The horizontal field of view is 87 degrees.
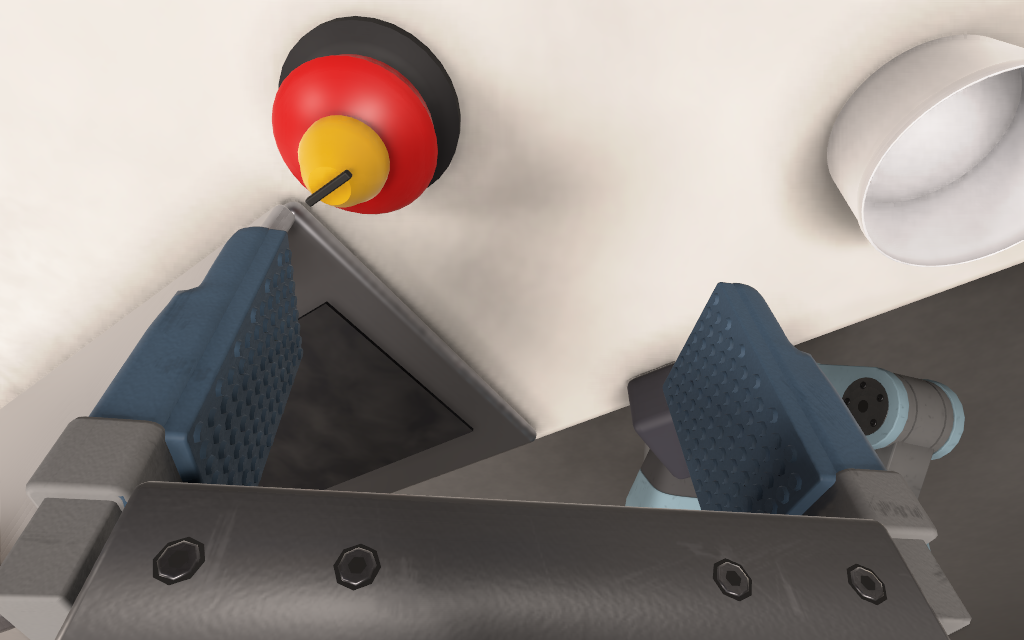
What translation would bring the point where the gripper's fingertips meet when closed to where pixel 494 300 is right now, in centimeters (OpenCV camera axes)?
(-1.1, -1.5, 28.2)

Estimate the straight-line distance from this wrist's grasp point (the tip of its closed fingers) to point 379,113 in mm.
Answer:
184

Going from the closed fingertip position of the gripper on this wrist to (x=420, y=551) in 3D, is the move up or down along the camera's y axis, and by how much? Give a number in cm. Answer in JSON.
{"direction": "down", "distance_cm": 2.6}

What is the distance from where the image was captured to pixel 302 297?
400 mm

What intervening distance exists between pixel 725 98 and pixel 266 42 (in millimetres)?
256

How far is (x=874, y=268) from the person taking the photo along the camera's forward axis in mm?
379

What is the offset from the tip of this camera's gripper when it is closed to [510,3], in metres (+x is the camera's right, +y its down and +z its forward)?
(0.002, -0.163, 0.148)

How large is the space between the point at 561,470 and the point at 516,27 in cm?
170.4

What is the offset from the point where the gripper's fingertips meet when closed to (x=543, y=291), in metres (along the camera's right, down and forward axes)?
(0.026, -0.021, 0.274)

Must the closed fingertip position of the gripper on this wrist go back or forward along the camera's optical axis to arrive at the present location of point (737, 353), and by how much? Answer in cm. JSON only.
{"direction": "back", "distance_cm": 1.8}

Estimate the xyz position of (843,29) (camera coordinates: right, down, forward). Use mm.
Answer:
(171, -150, 281)

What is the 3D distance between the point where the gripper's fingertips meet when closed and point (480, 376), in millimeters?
345

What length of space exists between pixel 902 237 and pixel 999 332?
1430 mm

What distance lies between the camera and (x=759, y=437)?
0.343 ft

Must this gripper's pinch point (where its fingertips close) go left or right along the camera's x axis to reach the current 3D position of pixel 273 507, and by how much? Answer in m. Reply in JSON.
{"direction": "left", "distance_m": 0.024}

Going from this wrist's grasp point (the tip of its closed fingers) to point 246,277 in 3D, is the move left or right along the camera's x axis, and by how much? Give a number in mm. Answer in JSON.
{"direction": "left", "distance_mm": 46}

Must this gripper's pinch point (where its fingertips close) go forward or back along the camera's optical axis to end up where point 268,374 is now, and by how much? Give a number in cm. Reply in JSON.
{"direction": "back", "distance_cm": 2.5}

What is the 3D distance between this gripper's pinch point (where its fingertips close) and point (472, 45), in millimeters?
221

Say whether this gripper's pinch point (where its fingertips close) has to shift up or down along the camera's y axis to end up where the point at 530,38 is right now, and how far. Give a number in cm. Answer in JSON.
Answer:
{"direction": "up", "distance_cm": 15.0}

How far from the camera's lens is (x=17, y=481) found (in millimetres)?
257
